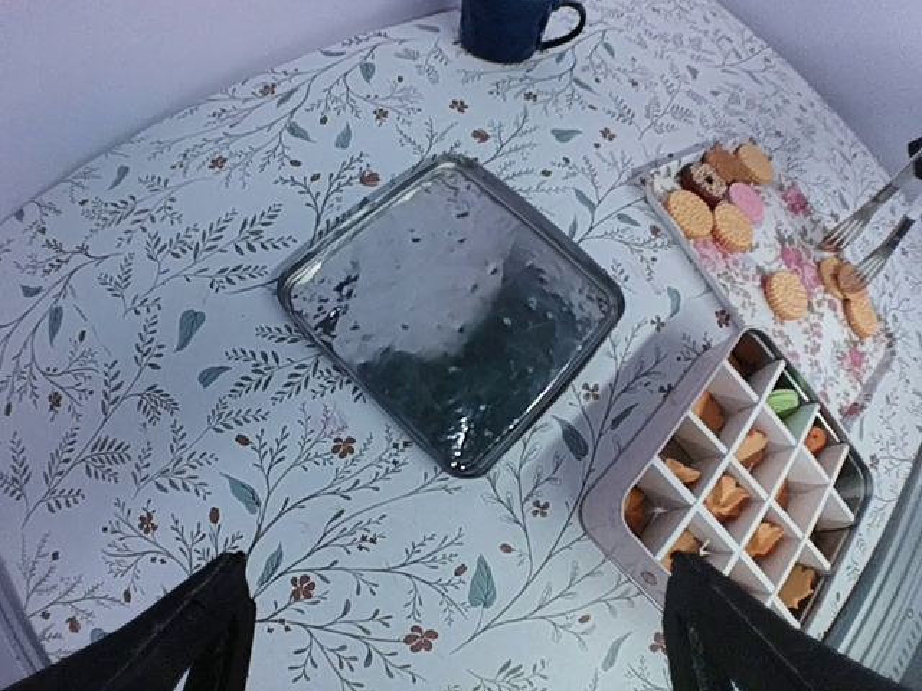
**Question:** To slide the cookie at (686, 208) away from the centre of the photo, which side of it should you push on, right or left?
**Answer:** left

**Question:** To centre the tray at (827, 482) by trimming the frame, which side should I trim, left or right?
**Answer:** left

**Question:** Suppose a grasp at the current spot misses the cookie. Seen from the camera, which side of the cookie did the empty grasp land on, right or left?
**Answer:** left

